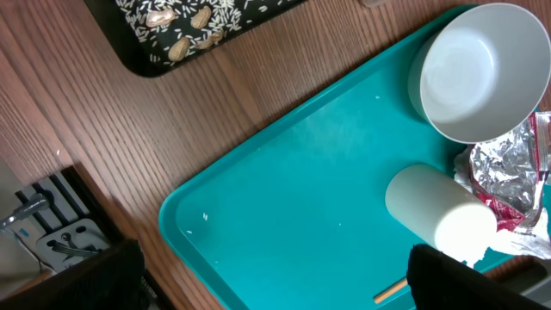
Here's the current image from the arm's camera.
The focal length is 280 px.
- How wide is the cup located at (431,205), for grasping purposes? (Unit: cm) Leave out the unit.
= 6.1
